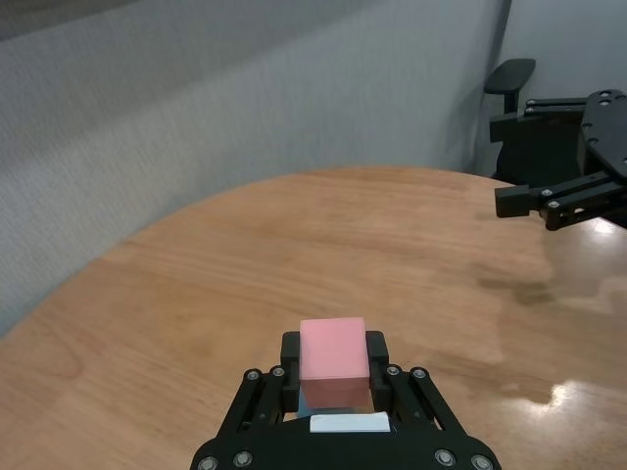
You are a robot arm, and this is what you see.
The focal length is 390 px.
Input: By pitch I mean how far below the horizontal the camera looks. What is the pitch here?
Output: Around 39°
